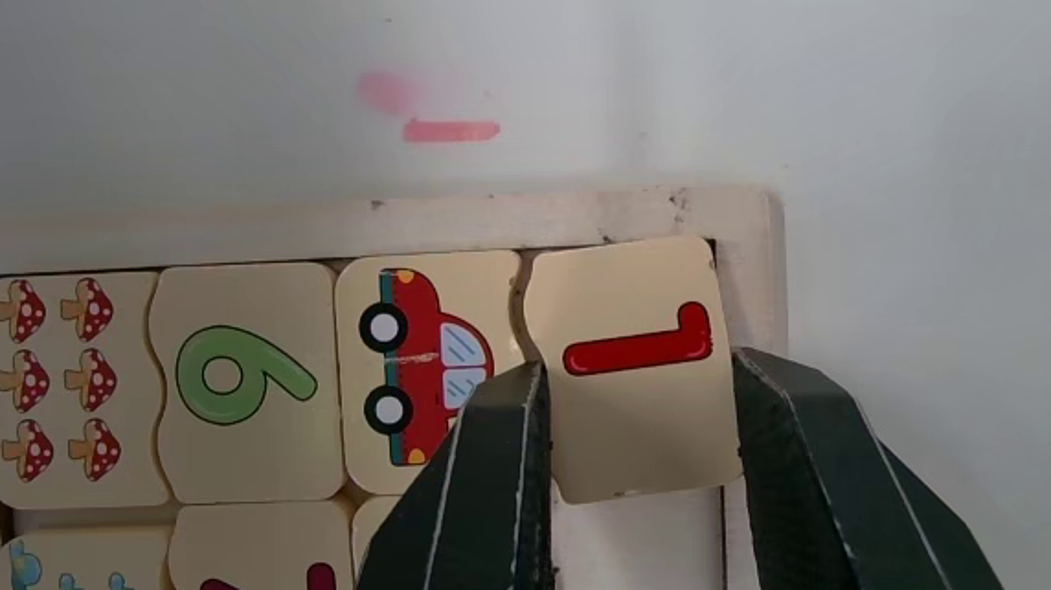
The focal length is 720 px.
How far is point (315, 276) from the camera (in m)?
0.106
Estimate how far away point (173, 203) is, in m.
0.109
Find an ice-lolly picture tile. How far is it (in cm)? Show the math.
Position in the image: (243, 333)
Edge pixels: (240, 267), (251, 500)
Size in the image = √((251 − 240)² + (500 − 267)²) = 233 px
Actual size ≈ 3.5 cm
Distance from the camera = focal length × actual size / size in the image = 720 × 3.5 / 233 = 10.8 cm
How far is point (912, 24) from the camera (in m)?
0.104
